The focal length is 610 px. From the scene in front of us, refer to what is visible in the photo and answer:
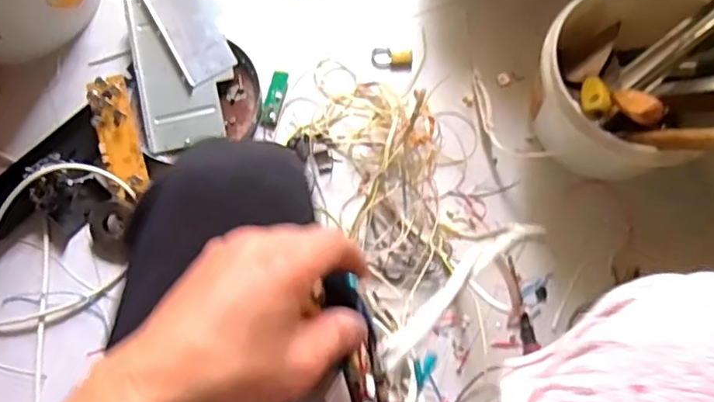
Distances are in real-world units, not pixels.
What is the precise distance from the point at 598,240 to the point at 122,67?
0.699 metres

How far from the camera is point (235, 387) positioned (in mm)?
275

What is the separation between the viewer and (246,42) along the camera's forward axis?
0.862 metres

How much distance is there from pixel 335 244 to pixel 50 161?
2.050 ft

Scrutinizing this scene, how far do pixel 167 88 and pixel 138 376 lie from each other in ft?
2.098

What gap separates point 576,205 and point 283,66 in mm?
448

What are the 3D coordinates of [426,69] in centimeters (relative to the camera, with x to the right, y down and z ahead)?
(10.0, -19.2, 87.4)

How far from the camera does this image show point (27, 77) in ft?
2.798

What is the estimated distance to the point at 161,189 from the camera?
1.395ft

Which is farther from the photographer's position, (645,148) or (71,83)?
(71,83)

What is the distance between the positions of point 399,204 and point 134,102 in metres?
0.393

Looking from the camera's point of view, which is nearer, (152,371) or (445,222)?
(152,371)

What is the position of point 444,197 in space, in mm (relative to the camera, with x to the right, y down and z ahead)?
(117, -6, 825)

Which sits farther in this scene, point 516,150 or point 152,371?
point 516,150

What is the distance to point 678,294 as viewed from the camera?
1.365 ft

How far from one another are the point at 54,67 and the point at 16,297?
0.331 metres

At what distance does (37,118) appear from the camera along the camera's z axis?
0.875 m

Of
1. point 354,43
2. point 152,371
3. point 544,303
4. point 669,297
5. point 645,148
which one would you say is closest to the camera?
point 152,371

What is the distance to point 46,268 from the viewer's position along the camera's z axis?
31.66 inches

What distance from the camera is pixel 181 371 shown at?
0.269m

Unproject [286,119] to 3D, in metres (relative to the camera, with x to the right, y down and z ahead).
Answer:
(-0.100, -0.116, 0.851)

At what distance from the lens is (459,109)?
854 mm

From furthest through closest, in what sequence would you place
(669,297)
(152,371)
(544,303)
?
(544,303) > (669,297) > (152,371)
